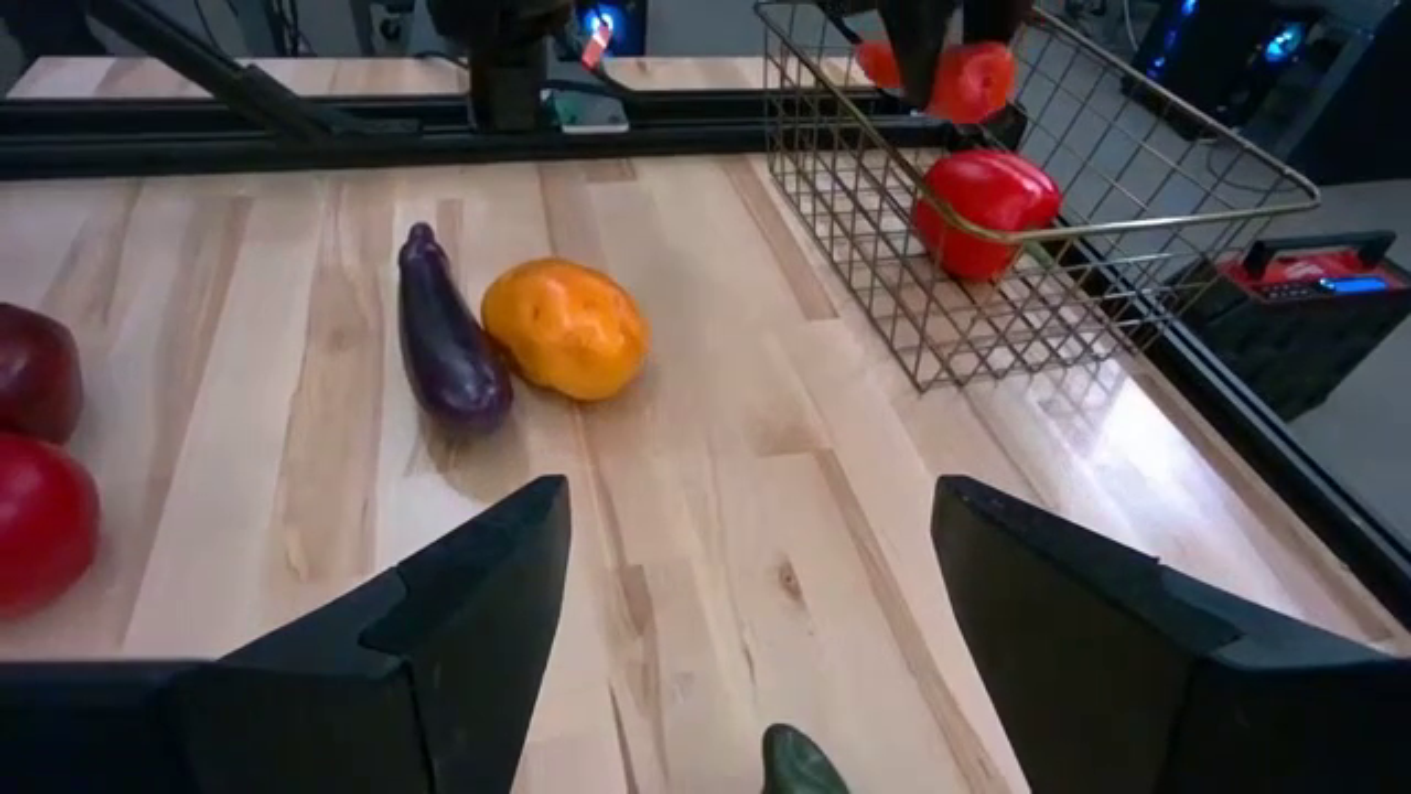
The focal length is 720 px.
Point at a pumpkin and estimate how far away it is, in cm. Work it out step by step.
Pixel: (561, 316)
Opposite edges: (509, 269), (625, 384)
Size in pixels = √((625 - 509)² + (384 - 269)²) = 163 px
Actual size ≈ 8.3 cm
Distance from the camera = focal length × actual size / size in pixels = 720 × 8.3 / 163 = 36.7 cm
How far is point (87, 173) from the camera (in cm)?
46.4
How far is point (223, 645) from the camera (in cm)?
26.9
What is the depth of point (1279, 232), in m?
2.242
